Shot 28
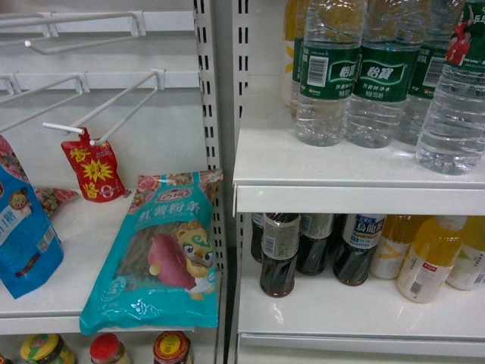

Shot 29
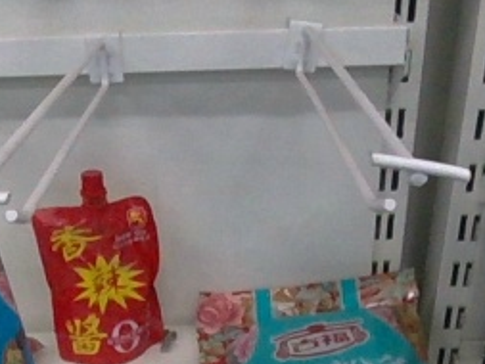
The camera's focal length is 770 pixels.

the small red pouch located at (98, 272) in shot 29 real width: 9.5 centimeters
